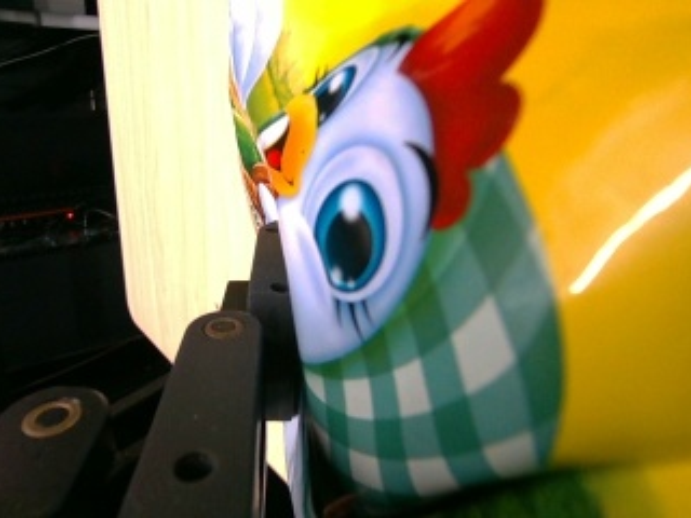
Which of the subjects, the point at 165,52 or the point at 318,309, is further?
the point at 165,52

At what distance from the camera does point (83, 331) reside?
1382 millimetres

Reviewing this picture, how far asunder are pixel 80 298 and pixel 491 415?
1.603 meters

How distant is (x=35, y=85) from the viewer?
157.7 cm

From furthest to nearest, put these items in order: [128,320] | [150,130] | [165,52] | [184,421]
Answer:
[128,320], [150,130], [165,52], [184,421]

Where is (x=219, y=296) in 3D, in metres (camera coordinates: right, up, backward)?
(-0.103, -0.031, -0.375)

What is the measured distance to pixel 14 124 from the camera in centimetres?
139.9

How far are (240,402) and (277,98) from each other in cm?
5.5

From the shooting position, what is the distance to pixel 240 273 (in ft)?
1.125

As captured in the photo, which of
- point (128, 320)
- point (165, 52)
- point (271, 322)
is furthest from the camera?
point (128, 320)

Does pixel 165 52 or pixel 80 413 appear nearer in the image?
pixel 80 413

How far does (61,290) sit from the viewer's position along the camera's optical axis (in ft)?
4.518

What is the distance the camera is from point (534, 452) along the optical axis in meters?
0.054

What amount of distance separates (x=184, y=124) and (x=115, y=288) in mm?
1312

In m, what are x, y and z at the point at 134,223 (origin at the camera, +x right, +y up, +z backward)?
(-0.221, 0.038, -0.473)

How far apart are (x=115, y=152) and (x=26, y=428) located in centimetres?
47.8

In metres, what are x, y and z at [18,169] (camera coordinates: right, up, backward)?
(-1.143, 0.314, -1.530)

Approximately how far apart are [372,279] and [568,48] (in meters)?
0.035

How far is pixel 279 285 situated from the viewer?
0.327 ft

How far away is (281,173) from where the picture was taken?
8.6 centimetres

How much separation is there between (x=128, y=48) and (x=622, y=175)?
0.455 meters

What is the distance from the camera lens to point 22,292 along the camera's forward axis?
1304 mm

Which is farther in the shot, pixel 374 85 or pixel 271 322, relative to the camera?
pixel 271 322
